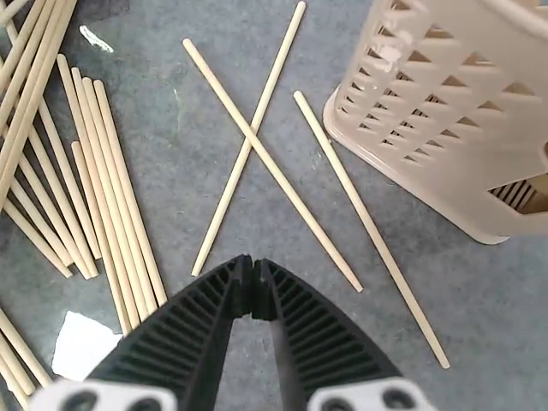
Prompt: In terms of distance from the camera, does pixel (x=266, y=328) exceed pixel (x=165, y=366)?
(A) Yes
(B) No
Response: (A)

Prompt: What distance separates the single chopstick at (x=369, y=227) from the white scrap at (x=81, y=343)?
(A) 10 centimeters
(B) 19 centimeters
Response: (B)

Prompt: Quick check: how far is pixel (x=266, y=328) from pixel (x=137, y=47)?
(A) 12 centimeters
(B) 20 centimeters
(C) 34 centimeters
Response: (B)

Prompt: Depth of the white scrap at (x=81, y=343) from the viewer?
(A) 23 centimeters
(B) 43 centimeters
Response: (A)

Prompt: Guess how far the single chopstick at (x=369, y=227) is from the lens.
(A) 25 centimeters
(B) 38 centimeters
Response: (A)

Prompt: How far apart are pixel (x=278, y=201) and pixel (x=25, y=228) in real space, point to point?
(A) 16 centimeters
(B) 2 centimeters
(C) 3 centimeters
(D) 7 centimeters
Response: (A)

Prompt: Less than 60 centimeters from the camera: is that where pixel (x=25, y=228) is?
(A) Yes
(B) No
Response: (A)

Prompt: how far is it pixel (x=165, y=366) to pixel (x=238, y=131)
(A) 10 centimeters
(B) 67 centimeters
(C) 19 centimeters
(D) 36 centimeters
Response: (C)

